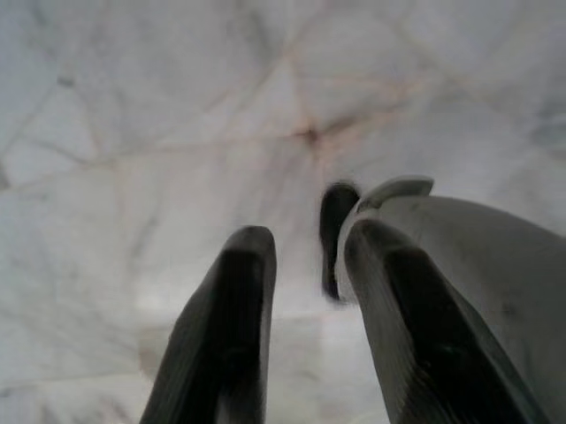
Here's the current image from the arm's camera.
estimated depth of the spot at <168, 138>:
661 mm.
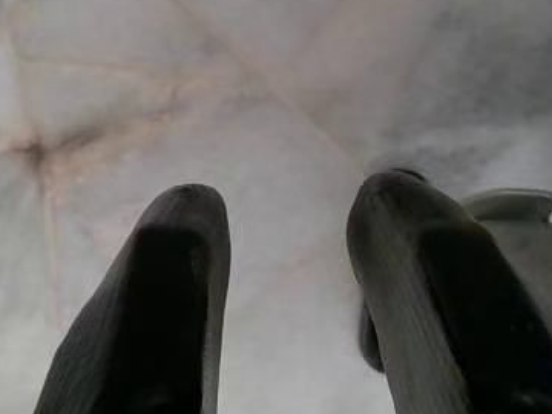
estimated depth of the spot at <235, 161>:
661 mm.
